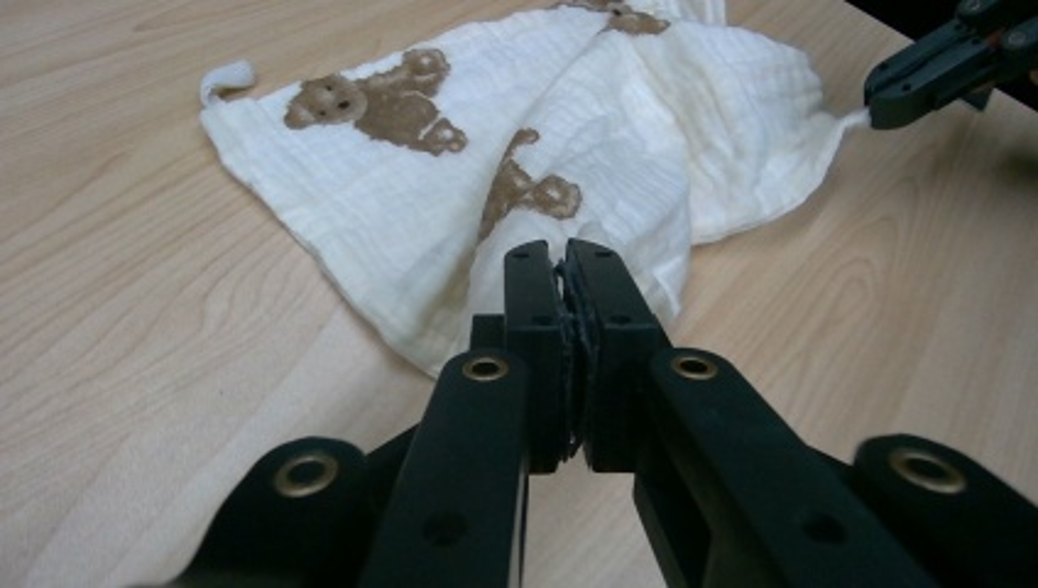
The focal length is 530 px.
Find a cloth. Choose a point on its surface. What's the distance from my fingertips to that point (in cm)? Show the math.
Where the fingertips would meet: at (566, 303), depth ~ 11.2 cm
Cloth: at (615, 123), depth ~ 22.4 cm
Forward = object depth - fingertip depth = 22.4 - 11.2 = 11.2 cm
Right of the fingertips ~ 3.1 cm
Down from the fingertips ~ -7.4 cm
Distance = sqrt(forward**2 + right**2 + down**2) = sqrt(11.2**2 + 3.1**2 + (-7.4)**2) = 13.8 cm
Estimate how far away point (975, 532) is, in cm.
5.1
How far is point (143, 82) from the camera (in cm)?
21.4
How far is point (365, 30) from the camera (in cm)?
25.6
